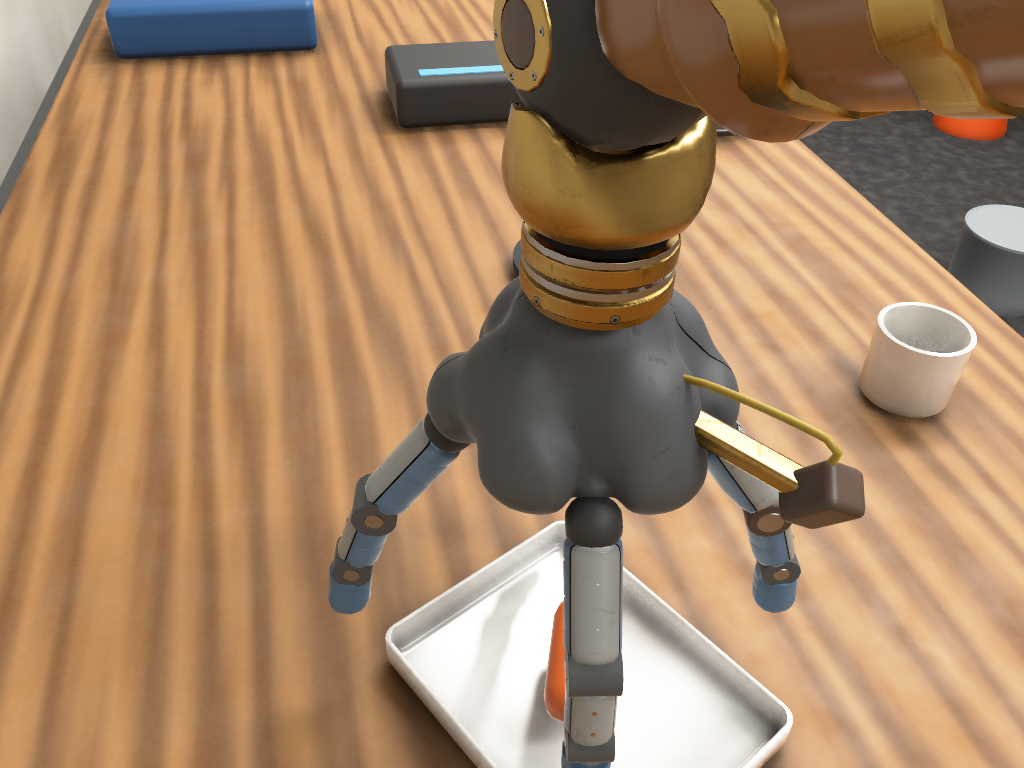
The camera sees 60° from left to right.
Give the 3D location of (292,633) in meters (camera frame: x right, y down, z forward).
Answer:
(-0.127, 0.145, 0.513)

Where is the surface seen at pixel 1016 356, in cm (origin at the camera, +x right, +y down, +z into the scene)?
(42.3, -2.3, 74.1)

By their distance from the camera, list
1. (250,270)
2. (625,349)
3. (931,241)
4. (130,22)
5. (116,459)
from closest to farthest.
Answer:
(625,349), (116,459), (250,270), (130,22), (931,241)

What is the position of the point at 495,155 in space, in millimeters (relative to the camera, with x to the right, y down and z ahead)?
(-19, -265, 1024)

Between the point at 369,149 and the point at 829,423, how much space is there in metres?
0.62

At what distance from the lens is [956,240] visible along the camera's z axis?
2.68 m

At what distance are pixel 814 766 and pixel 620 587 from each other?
0.656ft

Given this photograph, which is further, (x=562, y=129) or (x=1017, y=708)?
(x=1017, y=708)

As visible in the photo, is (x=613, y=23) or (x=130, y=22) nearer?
(x=613, y=23)

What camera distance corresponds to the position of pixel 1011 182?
118.01 inches

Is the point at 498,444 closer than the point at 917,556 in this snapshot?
Yes

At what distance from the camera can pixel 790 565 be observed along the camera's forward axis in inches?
17.25

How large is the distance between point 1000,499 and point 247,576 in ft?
1.66

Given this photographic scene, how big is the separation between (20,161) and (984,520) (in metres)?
1.14

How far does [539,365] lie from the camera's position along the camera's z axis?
331 mm

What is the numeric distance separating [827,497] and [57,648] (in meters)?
0.43

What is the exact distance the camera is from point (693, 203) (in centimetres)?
30.7

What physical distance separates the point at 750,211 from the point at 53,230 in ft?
2.31

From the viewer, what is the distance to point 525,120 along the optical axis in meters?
0.28

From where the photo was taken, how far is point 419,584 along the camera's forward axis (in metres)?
0.54

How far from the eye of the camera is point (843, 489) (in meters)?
0.30

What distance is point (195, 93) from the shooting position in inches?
45.25

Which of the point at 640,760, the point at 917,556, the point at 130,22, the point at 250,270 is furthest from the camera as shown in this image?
the point at 130,22
